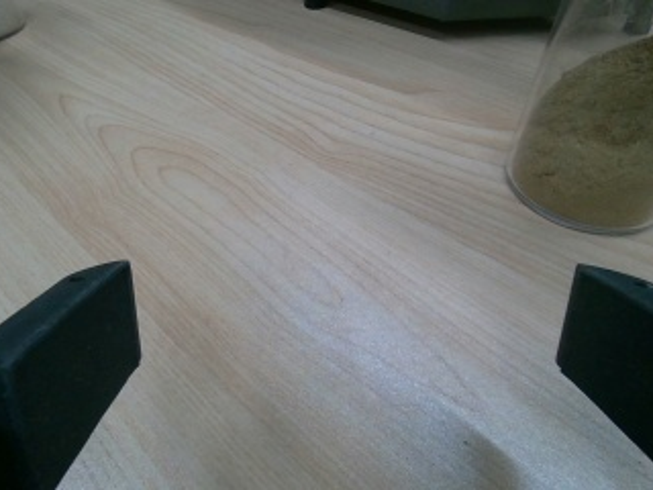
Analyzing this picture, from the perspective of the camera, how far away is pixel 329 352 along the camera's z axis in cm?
16.3

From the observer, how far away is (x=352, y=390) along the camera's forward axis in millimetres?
153

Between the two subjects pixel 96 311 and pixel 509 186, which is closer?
pixel 96 311

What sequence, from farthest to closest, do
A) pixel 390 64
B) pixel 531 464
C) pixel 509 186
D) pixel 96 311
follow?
1. pixel 390 64
2. pixel 509 186
3. pixel 531 464
4. pixel 96 311

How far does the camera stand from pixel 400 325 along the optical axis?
6.70 inches

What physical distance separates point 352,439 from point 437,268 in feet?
0.264

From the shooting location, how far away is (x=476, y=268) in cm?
18.9

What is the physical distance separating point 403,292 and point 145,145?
0.173 metres

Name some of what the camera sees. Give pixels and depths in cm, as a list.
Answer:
- powder jar [625,123]: 17.2 cm

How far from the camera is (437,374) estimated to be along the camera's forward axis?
6.17 inches

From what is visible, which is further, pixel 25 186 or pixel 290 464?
pixel 25 186

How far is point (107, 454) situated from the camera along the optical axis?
0.138m

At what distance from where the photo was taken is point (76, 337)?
69 mm

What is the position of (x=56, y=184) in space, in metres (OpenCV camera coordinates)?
(-0.145, -0.032, 0.230)

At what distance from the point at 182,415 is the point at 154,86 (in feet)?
0.806

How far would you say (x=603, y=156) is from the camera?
0.183 m

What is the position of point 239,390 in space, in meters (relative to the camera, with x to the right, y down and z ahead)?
(-0.030, 0.051, 0.153)

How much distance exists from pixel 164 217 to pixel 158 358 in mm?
77
